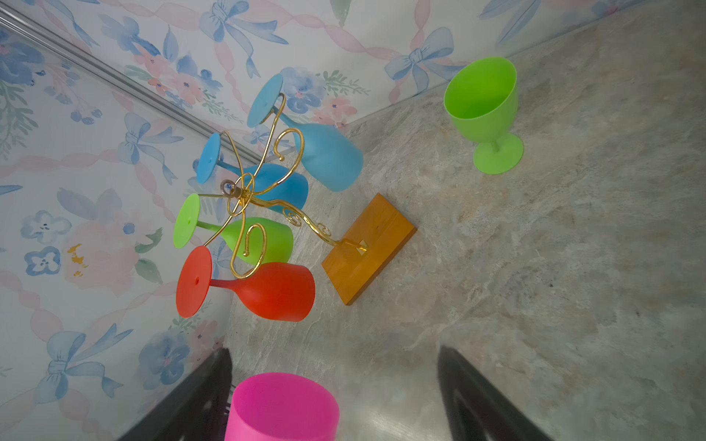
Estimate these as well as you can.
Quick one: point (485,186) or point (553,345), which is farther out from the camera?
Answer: point (485,186)
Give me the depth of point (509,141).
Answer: 425 mm
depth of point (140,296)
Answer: 693 mm
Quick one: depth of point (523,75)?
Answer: 445 mm
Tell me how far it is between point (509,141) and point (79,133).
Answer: 975 mm
